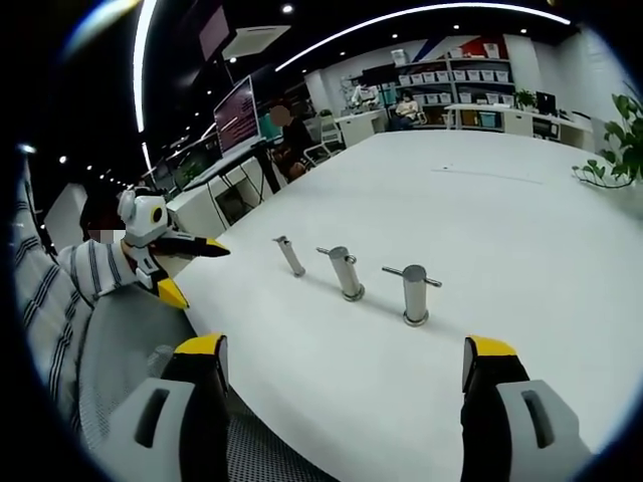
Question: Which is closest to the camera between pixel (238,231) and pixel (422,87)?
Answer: pixel (238,231)

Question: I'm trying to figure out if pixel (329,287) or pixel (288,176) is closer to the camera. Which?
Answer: pixel (329,287)

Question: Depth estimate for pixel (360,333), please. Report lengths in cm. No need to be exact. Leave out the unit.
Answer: 20

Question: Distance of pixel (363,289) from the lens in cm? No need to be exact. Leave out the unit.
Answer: 24

